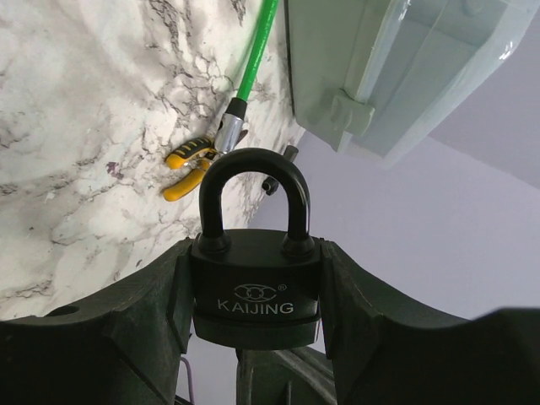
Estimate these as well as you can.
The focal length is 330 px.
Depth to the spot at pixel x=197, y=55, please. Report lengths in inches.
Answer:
10.1
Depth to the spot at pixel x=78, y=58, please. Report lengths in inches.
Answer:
6.5
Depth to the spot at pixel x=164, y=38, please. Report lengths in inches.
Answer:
8.4
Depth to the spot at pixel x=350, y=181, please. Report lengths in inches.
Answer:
33.6
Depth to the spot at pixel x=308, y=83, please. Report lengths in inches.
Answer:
18.6
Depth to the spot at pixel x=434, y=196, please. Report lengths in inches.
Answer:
32.9
